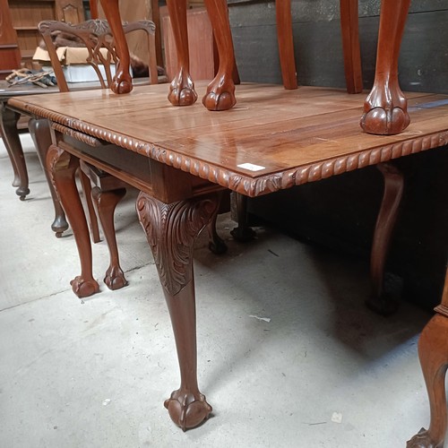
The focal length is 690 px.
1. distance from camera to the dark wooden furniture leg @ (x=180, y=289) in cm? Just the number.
148
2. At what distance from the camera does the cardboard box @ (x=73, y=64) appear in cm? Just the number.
303
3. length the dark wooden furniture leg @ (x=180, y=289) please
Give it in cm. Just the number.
48
